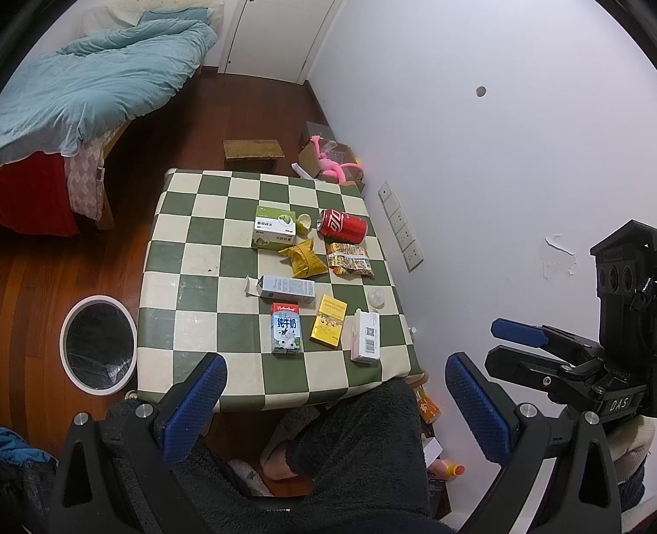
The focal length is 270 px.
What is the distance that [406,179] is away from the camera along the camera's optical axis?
1039mm

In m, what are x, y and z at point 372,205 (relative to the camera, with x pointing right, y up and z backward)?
(0.212, 0.303, -1.257)

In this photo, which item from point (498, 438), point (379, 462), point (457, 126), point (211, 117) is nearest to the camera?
point (498, 438)

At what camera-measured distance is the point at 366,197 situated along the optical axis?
1.314 m

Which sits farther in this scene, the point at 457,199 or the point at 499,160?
the point at 457,199

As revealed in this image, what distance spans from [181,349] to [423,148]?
1.039m

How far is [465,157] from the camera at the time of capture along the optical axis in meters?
0.759

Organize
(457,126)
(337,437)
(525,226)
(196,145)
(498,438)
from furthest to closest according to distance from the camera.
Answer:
(196,145)
(457,126)
(525,226)
(337,437)
(498,438)

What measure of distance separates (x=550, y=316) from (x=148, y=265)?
0.946m

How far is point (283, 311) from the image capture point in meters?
0.456

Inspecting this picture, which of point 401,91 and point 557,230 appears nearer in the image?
point 557,230

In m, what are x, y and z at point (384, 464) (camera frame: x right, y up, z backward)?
(0.090, -0.324, -0.338)

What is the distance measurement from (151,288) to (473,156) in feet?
3.137

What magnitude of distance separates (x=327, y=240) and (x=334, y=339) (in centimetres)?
24.8

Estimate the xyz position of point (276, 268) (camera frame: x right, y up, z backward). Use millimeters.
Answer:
(-107, -4, -535)

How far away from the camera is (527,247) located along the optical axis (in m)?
0.579

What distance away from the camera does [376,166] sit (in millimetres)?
1234

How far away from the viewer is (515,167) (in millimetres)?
592

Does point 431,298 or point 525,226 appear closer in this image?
point 525,226

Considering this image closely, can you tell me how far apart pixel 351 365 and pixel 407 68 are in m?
1.291

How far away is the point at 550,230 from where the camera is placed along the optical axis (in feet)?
1.673

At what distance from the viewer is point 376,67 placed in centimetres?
119.0

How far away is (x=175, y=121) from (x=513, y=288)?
197.3 cm
